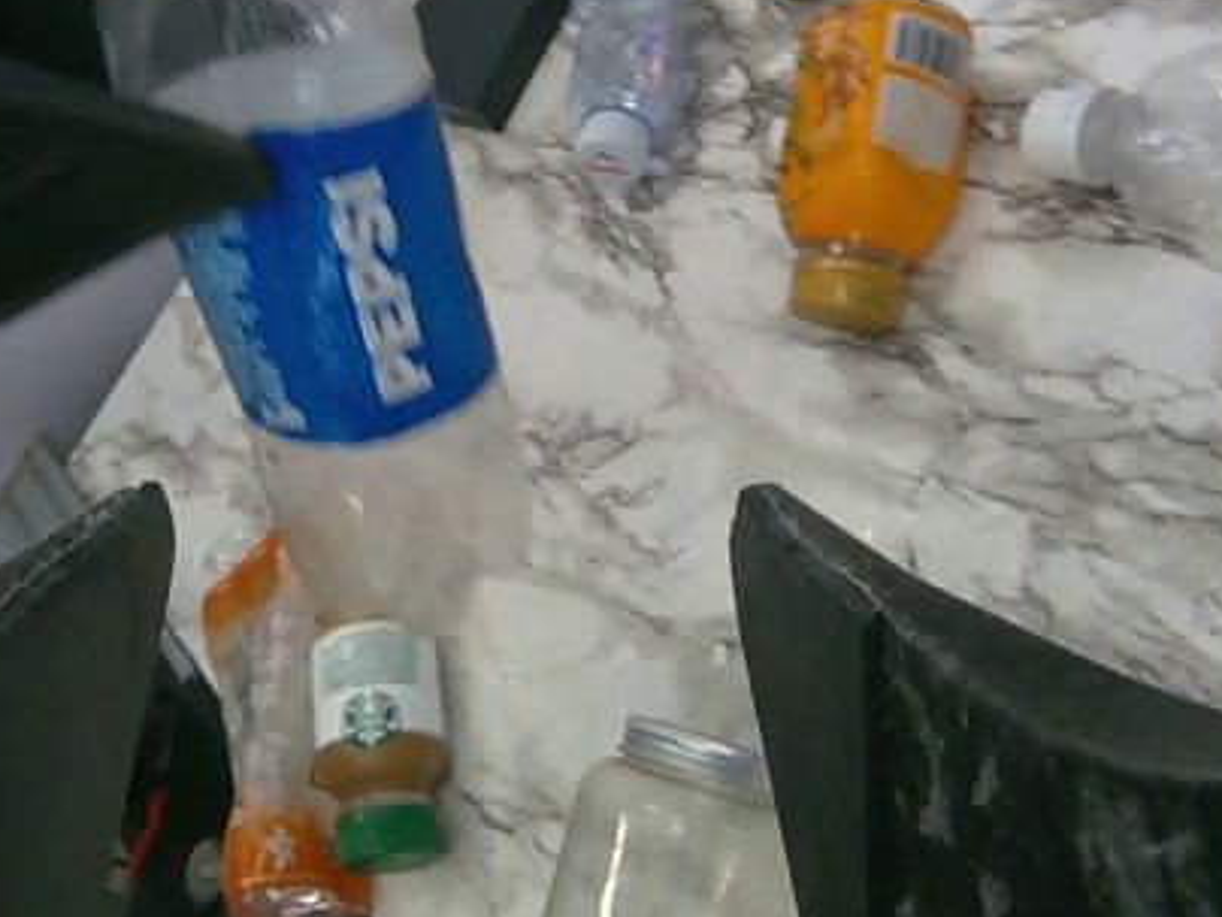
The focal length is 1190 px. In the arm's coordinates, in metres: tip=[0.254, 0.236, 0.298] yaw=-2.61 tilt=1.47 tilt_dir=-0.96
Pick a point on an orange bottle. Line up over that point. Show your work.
Orange bottle: pixel (878, 134)
Spot straight below the gripper: (1081, 837)
Gap right in the image: about 0.007 m (measured parallel to the ground, though from here the point appears left of the landing spot)
Gap up in the image: about 0.219 m
Image right, in the arm's axes = (cos(yaw), sin(yaw)) = (cos(-2.61), sin(-2.61)) = (-0.862, -0.507)
Image up, in the arm's axes = (-sin(yaw), cos(yaw)) = (0.507, -0.862)
Move = gap right * image right + gap up * image up = 0.007 * (-0.862, -0.507) + 0.219 * (0.507, -0.862) = (0.105, -0.192) m
Target = tip + move = (0.254, 0.236) + (0.105, -0.192) = (0.359, 0.044) m
Length of the move = sqrt(0.105^2 + (-0.192)^2) = 0.219 m
Lined up already (within 0.02 m)? 0.219 >= 0.02, so no
